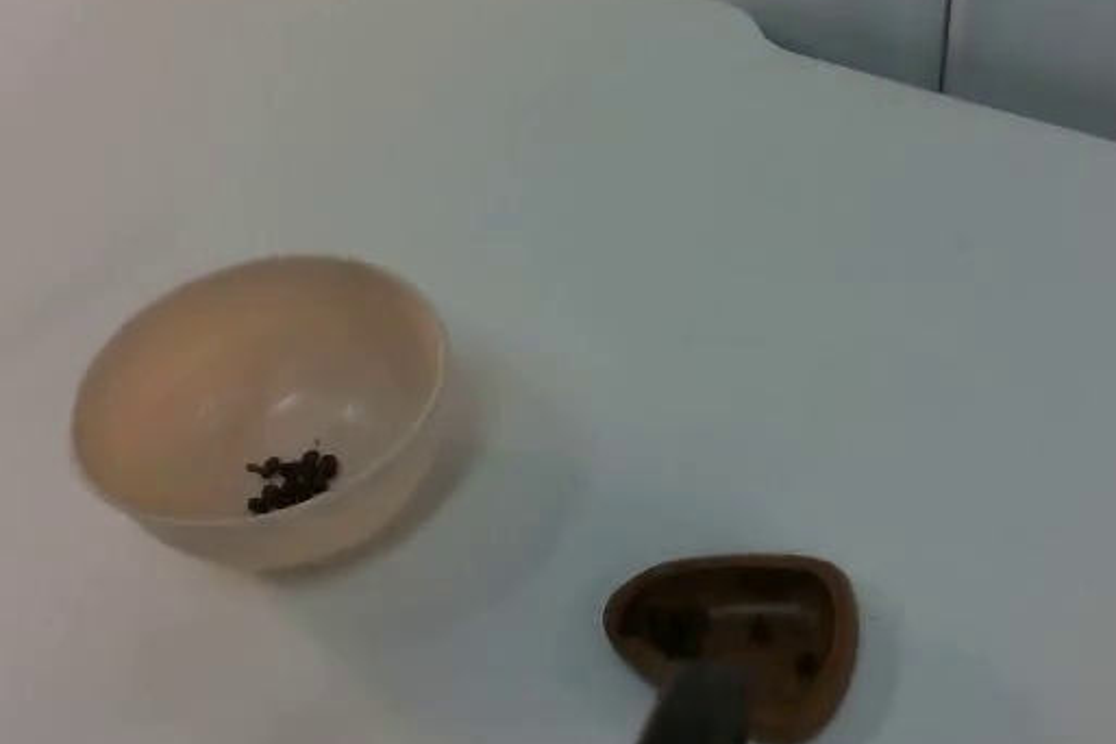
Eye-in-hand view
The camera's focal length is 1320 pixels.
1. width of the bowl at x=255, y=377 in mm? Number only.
144
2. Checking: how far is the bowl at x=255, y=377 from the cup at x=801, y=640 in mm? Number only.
268
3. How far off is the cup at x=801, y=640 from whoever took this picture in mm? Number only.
498
